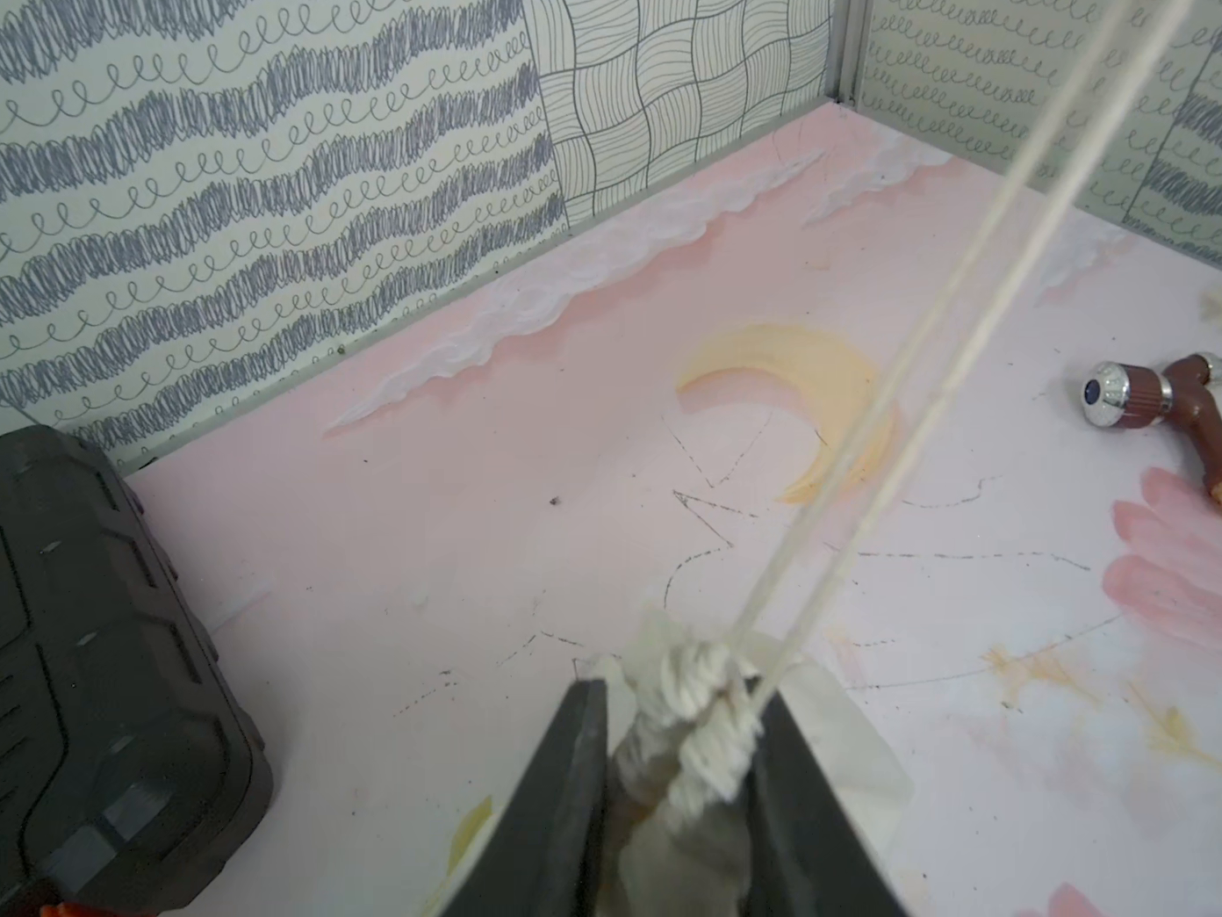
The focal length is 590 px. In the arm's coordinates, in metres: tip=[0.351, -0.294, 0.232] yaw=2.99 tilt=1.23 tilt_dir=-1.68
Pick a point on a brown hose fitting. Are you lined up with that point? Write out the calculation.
Brown hose fitting: pixel (1180, 420)
Spot straight below the gripper: (672, 711)
Offset right in the picture ≈ 0.295 m
Offset up in the picture ≈ 0.207 m
Picture right, in the arm's axes = (cos(yaw), sin(yaw)) = (cos(2.99), sin(2.99)) = (-0.989, 0.151)
Picture up, in the arm's axes = (-sin(yaw), cos(yaw)) = (-0.151, -0.989)
Move = offset right * picture right + offset up * picture up = 0.295 * (-0.989, 0.151) + 0.207 * (-0.151, -0.989) = (-0.323, -0.160) m
New position = tip + move = (0.351, -0.294) + (-0.323, -0.160) = (0.028, -0.454) m
Distance to move = sqrt((-0.323)^2 + (-0.160)^2) = 0.360 m
Lined up (within 0.02 m)? 0.360 >= 0.02, so no
